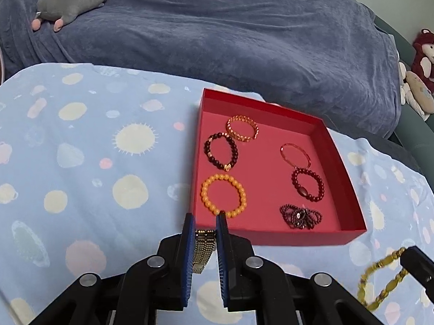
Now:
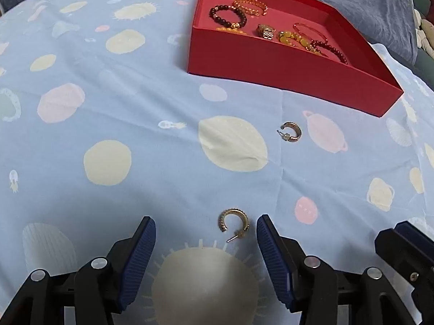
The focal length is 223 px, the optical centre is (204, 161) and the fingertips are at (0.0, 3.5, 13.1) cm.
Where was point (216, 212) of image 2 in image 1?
out of view
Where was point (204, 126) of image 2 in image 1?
[200, 295]
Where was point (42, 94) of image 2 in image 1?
[65, 247]
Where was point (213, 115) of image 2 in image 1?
[206, 281]
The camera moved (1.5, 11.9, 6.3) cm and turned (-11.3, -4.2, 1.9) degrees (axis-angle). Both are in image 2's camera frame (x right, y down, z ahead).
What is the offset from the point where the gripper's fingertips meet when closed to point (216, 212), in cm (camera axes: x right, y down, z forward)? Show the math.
Same point in image 1: out of view, so can't triangulate
Depth by eye ≈ 13.2 cm
Right of the camera = (x - centre x) · depth / focal length = (216 - 204) · 13.2 / 223 = 0.7 cm
Down from the camera = (y - centre y) · depth / focal length = (212 - 161) · 13.2 / 223 = 3.0 cm
Offset = (right, down, depth) - fingertips = (0.7, 3.0, 13.2) - (0.0, 3.5, 13.1) = (0.7, -0.5, 0.1) cm
Between the fingers? yes
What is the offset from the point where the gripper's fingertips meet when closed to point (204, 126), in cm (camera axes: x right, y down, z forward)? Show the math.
Same point in image 1: (200, 295)
Lens distortion: too large to triangulate
Depth by eye ≈ 16.2 cm
Right of the camera = (x - centre x) · depth / focal length = (204 - 204) · 16.2 / 223 = 0.0 cm
Down from the camera = (y - centre y) · depth / focal length = (126 - 161) · 16.2 / 223 = -2.5 cm
Offset = (right, down, depth) - fingertips = (0.0, -2.5, 16.2) - (0.0, 3.5, 13.1) = (0.0, -6.0, 3.1) cm
Between the fingers? no
